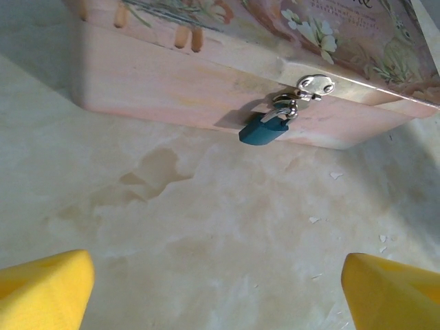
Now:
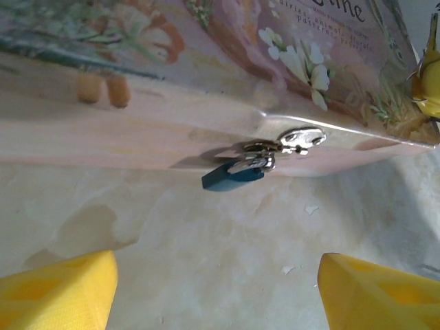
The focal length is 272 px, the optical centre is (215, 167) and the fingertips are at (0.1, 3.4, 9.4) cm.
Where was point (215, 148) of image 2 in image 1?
[252, 100]
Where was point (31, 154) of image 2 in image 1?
[128, 103]
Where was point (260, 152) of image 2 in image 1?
[286, 102]
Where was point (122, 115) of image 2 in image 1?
[195, 61]
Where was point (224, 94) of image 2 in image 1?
[258, 44]
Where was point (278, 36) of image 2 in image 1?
[296, 14]
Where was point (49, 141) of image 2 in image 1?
[144, 87]
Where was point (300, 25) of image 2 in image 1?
[313, 8]
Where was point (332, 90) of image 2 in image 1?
[338, 52]
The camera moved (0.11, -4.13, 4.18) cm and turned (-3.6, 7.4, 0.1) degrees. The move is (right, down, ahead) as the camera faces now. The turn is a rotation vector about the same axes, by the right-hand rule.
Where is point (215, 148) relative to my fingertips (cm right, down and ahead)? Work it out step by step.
In image 1: (252, 100)
Lens distortion: small
With the camera's turn undone = (252, 100) rotated by (3.6, -7.4, -0.1) degrees = (217, 82)
Parallax in y = 82 − 148 = -66 px
Pixels from centre = 82 − 167 = -85 px
Depth = (focal length × move down − pixels from centre × move ahead) / parallax = (272 × (-4.13) − (-85) × 4.18) / (-66) = (-1123.36 − (-355.3)) / (-66) = -768.06 / (-66) = 11.6 cm
Right of the camera = (x − centre x) × depth / focal length = (215 − 215) × 11.6 / 272 = 0.0 cm
Down from the camera = (y − centre y) × depth / focal length = (148 − 167) × 11.6 / 272 = -0.8 cm
Offset = (right, down, depth) − fingertips = (0.0, -0.8, 11.6) − (0.1, 3.4, 9.4) = (-0.1, -4.2, 2.2) cm
Would the fingertips close on that exact spot? no
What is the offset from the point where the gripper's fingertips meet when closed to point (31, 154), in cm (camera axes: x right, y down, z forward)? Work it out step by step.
In image 1: (128, 103)
Lens distortion: small
With the camera's turn undone = (128, 103) rotated by (3.6, -7.4, -0.1) degrees = (85, 81)
Parallax in y = 81 − 154 = -73 px
Pixels from centre = 81 − 167 = -86 px
Depth = (focal length × move down − pixels from centre × move ahead) / parallax = (272 × (-4.13) − (-86) × 4.18) / (-73) = (-1123.36 − (-359.48)) / (-73) = -763.88 / (-73) = 10.5 cm
Right of the camera ≈ -7.3 cm
Down from the camera ≈ -0.5 cm
Offset = (right, down, depth) − fingertips = (-7.3, -0.5, 10.5) − (0.1, 3.4, 9.4) = (-7.4, -3.9, 1.1) cm
Would the fingertips close on that exact spot? no
